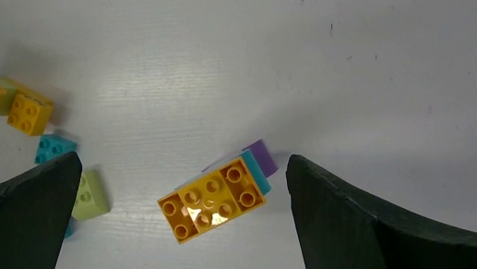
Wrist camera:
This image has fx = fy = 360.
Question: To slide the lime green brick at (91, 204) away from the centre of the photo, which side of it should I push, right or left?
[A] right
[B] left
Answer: [A]

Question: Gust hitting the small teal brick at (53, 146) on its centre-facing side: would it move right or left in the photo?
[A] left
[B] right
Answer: [A]

